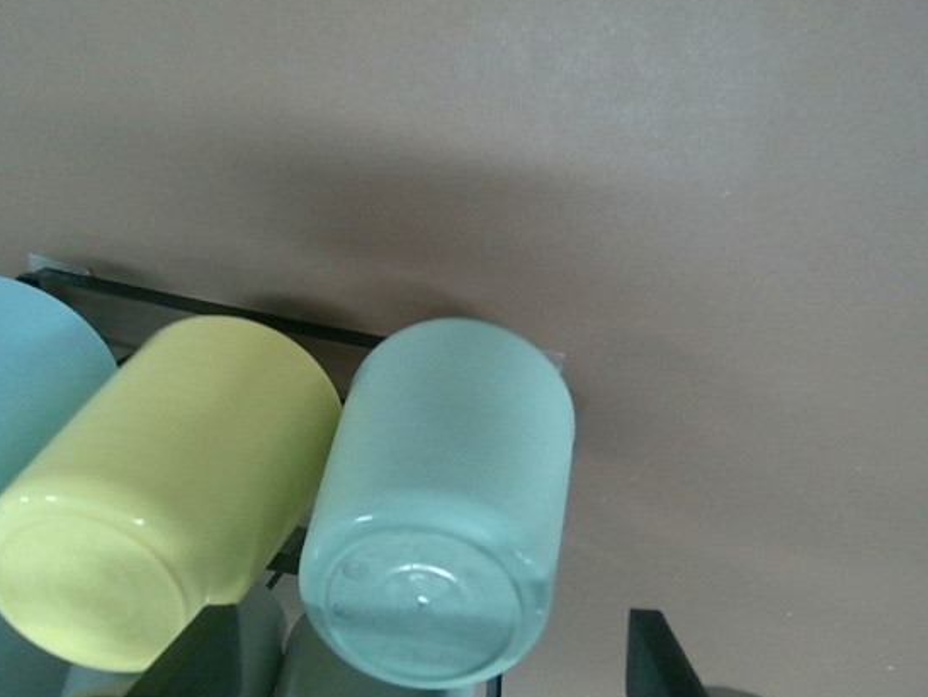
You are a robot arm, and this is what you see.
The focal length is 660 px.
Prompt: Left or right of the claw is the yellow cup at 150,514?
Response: Confirmed: left.

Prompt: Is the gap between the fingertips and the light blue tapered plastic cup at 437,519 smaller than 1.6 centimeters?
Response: no

